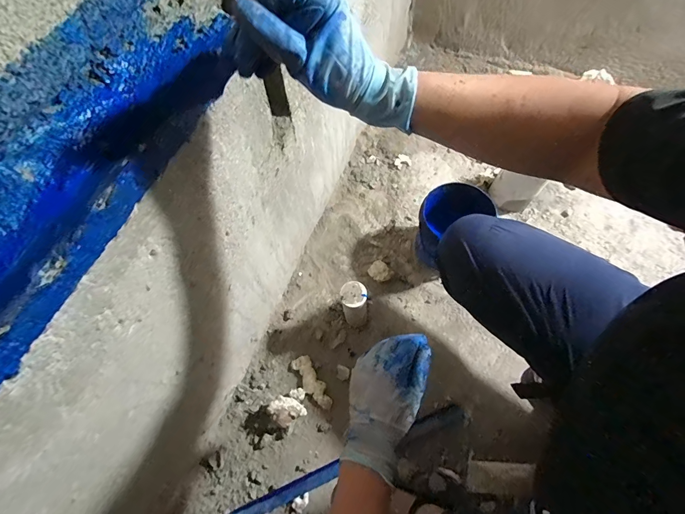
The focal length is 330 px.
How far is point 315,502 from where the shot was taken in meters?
0.64

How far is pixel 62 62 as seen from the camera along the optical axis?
214 millimetres

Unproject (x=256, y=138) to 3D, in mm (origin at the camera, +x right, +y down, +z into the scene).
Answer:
(-119, -165, 465)

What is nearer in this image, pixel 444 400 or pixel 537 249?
pixel 537 249

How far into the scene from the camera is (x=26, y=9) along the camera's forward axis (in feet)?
0.62

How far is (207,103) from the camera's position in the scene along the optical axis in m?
0.34

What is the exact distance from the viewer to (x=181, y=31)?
0.34m

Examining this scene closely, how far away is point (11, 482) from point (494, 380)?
0.75 m

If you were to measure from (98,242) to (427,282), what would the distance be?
0.68 metres

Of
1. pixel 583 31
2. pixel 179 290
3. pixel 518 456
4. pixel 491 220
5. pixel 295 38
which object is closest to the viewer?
pixel 295 38

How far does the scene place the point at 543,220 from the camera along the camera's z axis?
0.87m

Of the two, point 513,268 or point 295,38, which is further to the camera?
point 513,268

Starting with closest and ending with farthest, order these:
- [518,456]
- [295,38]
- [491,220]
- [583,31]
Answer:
[295,38] < [491,220] < [518,456] < [583,31]

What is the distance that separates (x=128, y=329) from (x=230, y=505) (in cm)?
47.3

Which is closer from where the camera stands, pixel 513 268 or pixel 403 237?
pixel 513 268

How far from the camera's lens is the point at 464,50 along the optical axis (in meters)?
1.09

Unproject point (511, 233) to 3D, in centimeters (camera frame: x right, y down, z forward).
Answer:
(25.7, -3.6, 50.8)

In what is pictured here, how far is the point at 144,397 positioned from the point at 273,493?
0.37m

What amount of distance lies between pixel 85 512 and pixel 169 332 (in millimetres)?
211

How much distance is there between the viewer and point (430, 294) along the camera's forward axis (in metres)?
0.81

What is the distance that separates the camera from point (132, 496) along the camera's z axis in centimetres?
54.5

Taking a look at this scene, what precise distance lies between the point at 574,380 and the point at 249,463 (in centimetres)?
59.7

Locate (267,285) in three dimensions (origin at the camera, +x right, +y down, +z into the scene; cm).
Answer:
(-15.5, 5.9, 69.5)
